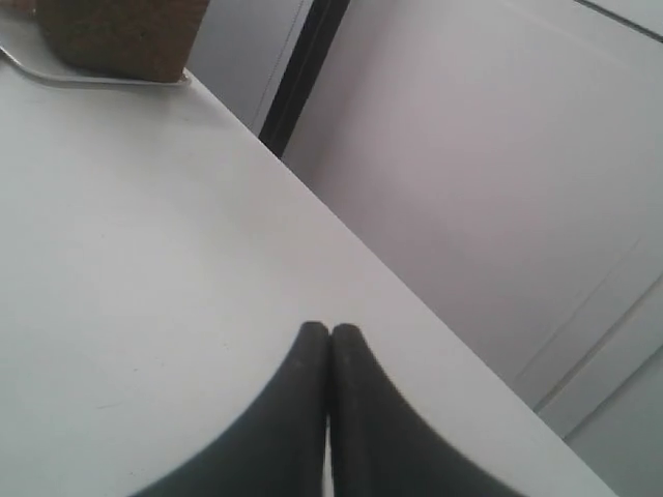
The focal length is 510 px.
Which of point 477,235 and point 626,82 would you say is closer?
point 626,82

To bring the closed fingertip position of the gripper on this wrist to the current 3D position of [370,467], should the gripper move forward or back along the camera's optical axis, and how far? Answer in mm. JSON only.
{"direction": "back", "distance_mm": 56}

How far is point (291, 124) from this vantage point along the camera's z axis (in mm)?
1326

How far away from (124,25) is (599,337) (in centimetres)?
87.3

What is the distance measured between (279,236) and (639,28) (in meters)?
0.663

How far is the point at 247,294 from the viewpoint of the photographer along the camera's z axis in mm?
458

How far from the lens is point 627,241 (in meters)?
0.831

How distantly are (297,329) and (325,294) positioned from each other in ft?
0.233

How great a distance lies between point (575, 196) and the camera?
88.0 cm

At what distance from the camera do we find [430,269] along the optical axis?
1095 millimetres

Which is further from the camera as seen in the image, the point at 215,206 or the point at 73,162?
the point at 215,206

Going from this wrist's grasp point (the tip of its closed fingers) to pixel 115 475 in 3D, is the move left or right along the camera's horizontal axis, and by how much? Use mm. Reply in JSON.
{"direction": "left", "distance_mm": 117}

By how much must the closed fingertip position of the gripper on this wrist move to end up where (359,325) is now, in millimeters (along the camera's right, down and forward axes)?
(30, 65, 377)

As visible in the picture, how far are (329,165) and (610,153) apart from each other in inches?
24.89

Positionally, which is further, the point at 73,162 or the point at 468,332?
the point at 468,332

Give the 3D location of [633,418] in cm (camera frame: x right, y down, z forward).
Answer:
(50.3, 32.0, 85.5)

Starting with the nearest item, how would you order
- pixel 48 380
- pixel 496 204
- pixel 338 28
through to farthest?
pixel 48 380 < pixel 496 204 < pixel 338 28

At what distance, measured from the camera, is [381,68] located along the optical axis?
1131 mm

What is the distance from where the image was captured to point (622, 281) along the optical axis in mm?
841

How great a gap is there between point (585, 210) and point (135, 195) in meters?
0.723

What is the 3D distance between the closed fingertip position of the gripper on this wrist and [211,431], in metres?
0.247

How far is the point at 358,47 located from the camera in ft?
3.824

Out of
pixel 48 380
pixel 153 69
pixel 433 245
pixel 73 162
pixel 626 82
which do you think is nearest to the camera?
pixel 48 380

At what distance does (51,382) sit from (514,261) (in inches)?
32.80

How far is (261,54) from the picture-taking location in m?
1.188

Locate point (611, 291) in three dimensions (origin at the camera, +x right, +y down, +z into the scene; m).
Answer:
(0.465, 0.108, 0.852)

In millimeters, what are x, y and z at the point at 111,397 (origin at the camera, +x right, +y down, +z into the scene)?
(-136, 106, 320)
